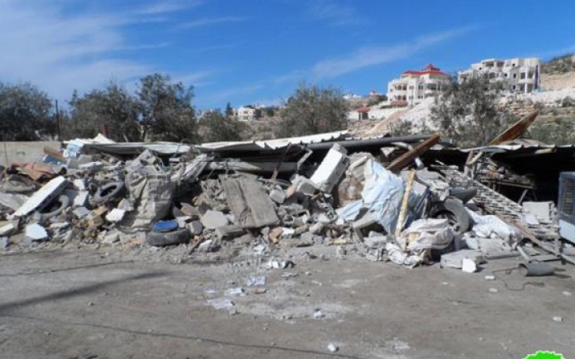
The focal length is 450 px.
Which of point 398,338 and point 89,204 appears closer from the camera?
point 398,338

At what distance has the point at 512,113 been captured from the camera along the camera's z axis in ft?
74.2

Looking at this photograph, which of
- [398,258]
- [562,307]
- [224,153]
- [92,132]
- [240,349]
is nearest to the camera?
[240,349]

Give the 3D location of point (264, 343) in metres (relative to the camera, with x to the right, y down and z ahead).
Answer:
(-0.22, 1.56, 4.27)

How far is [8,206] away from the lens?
9.69m

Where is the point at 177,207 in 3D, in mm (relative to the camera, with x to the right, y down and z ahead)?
(-2302, 582, 9503)

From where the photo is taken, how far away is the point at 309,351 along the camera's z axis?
13.5 feet

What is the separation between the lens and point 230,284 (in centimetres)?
623

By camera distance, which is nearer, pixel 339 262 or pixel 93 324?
pixel 93 324

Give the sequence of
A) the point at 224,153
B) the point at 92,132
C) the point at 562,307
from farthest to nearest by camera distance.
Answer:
the point at 92,132 → the point at 224,153 → the point at 562,307

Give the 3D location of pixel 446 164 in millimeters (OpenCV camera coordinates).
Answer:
(4616, -425, 13031)

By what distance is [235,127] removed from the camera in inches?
1160

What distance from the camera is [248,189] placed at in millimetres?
9455

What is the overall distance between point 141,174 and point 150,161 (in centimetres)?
129

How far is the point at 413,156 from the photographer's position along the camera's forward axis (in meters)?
11.0

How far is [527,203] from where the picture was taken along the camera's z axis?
11483mm

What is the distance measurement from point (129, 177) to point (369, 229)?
5.03m

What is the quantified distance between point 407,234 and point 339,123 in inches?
795

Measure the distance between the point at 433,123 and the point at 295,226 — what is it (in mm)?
17323

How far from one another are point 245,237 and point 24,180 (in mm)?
5558

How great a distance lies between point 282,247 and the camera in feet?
26.7

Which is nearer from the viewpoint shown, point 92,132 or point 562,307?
point 562,307

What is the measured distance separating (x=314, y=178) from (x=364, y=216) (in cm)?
171
